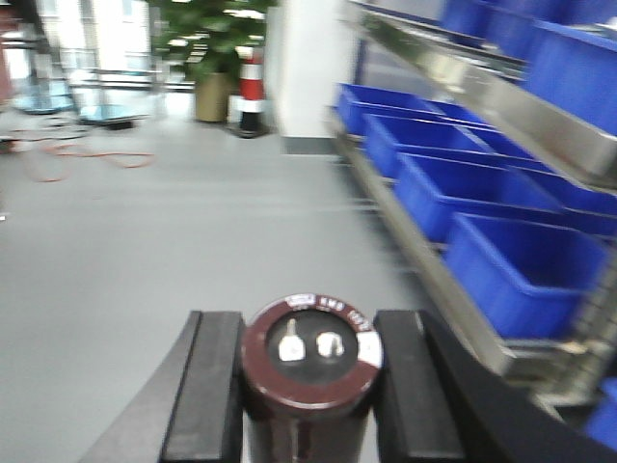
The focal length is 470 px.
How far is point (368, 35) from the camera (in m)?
2.095
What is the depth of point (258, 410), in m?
0.105
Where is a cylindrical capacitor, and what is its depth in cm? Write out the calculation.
Pixel: (311, 351)
Endpoints: (246, 378), (376, 378)
Size in the image = 376 − 246 = 130 px
Physical size ≈ 2.9 cm
Depth = focal length × physical size ÷ size in the image = 470 × 2.9 ÷ 130 = 10.5 cm
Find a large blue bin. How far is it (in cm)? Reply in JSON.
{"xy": [384, 130], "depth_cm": 193.5}
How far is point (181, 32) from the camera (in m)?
2.852
